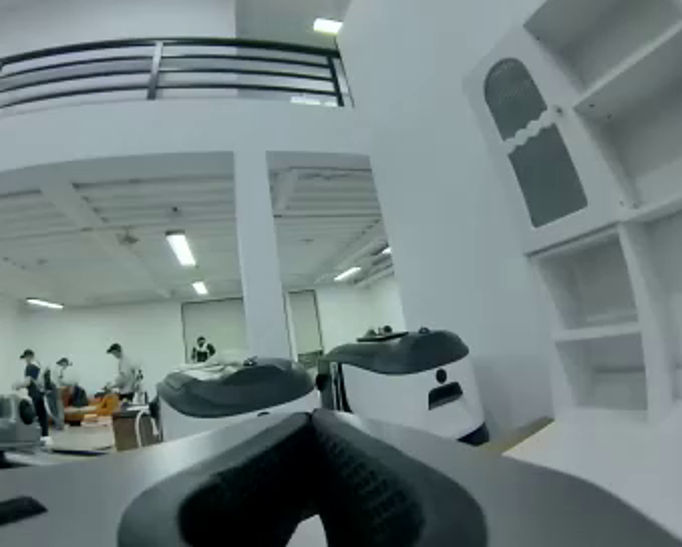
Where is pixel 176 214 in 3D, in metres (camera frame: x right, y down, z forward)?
(-1.739, -0.628, 2.904)

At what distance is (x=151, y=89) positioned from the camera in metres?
1.89

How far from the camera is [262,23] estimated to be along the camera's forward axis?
3.35 meters

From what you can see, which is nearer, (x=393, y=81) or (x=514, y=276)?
(x=514, y=276)

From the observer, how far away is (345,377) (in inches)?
48.12

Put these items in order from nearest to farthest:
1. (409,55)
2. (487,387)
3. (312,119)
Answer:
(487,387), (409,55), (312,119)

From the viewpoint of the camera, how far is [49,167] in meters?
1.37

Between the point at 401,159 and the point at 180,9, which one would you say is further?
the point at 180,9

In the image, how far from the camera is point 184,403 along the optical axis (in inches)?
30.96

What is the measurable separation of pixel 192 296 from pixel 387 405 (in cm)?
448.9

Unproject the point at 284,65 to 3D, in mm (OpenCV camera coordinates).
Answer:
(-503, -1966, 2486)

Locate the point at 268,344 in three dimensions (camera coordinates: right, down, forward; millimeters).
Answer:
(-407, 409, 1668)

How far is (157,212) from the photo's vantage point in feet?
9.15

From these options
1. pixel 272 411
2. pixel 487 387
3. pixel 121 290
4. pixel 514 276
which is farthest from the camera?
pixel 121 290

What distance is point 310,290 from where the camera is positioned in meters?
5.16

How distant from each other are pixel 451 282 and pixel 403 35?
5.234 feet

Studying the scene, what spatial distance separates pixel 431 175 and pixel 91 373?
5.50 metres

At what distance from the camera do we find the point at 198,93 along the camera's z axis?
208.7 centimetres

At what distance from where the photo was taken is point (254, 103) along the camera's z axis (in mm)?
1952

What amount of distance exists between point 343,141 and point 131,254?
3150 mm

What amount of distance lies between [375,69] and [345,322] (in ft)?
12.81

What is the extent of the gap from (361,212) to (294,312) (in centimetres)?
208.3

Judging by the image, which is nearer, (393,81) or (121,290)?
(393,81)
